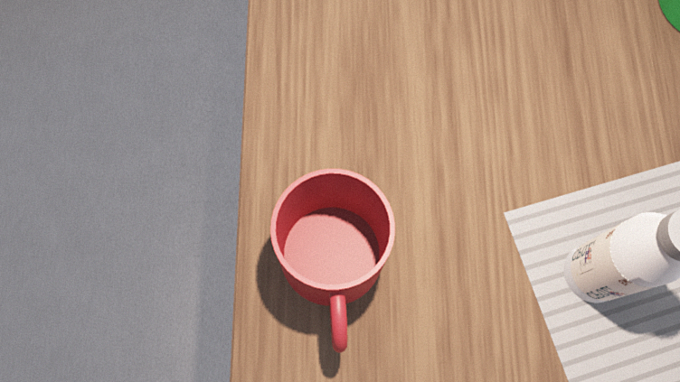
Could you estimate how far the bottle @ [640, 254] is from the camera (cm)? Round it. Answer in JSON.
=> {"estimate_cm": 38}
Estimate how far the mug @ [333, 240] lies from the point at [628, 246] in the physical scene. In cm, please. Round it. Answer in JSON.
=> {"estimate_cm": 21}
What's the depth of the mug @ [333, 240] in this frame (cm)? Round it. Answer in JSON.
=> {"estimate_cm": 49}
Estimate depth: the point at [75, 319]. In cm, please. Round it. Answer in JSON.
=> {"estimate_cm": 124}
